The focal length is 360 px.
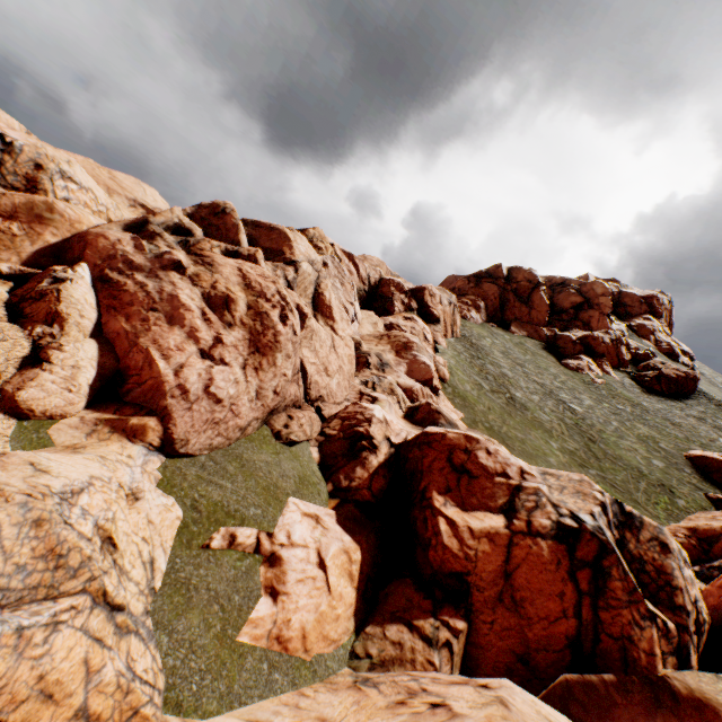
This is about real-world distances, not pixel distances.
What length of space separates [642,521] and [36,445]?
1801 cm

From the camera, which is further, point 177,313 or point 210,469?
point 177,313

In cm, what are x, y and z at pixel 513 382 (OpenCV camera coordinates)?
(1663, 239, 3928)

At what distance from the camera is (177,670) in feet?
22.2

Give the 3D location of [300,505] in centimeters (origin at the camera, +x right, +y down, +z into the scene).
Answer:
(-180, 432, 1075)

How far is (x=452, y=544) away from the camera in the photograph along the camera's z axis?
10.5m

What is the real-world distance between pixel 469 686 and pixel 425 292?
36.9 m

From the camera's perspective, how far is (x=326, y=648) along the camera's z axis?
8.54 metres

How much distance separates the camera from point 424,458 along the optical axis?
12.6m

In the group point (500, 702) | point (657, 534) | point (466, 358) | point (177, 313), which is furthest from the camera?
point (466, 358)

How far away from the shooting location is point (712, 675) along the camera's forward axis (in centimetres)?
856

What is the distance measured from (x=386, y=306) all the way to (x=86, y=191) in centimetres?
5468

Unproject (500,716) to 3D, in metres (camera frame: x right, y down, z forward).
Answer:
(2.24, 5.73, 5.81)

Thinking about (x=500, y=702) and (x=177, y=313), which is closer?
(x=500, y=702)

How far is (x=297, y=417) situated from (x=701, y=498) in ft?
112

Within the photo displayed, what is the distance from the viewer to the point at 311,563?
9.35 meters

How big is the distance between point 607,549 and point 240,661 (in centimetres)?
1029

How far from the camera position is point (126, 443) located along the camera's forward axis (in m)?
9.30

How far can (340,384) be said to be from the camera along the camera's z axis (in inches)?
720

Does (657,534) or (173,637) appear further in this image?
(657,534)

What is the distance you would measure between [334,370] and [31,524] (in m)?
13.2

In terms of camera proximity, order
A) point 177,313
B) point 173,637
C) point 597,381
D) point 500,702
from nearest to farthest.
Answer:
point 500,702, point 173,637, point 177,313, point 597,381

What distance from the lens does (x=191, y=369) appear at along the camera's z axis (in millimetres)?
10633
